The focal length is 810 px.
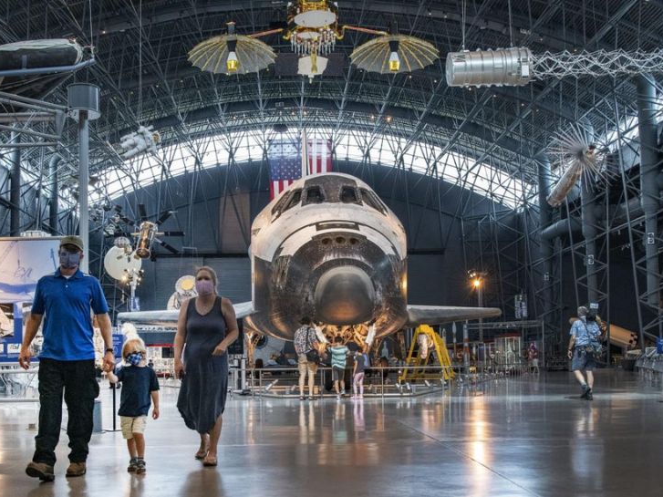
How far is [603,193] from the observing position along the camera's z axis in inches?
1250

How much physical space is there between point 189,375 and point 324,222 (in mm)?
6351

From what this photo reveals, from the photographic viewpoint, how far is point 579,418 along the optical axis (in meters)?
7.87

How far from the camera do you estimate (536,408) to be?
9398mm

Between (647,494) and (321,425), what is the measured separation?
13.9 feet

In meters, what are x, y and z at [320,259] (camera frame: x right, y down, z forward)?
(-0.15, 0.15, 10.87)

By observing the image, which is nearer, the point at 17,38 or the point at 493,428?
the point at 493,428

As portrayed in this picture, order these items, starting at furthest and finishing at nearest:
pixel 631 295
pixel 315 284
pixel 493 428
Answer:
1. pixel 631 295
2. pixel 315 284
3. pixel 493 428

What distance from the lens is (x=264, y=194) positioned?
43.5m

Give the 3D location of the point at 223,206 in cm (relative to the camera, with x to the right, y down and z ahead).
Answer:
(-581, -226, 4341)

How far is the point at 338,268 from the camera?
10.6 metres

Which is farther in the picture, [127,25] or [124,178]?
[124,178]

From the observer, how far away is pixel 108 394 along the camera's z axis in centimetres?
1604

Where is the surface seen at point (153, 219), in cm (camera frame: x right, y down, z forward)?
(-952, -156, 4304)

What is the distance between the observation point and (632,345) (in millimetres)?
33497

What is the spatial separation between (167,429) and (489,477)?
387cm

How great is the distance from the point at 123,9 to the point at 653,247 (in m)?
19.5

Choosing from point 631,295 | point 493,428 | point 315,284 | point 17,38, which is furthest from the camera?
point 631,295

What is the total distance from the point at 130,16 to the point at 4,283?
21697 millimetres

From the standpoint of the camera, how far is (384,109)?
130 ft

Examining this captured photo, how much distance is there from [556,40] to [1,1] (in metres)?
17.8

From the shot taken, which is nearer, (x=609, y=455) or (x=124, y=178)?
(x=609, y=455)

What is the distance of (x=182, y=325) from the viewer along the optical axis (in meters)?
5.12
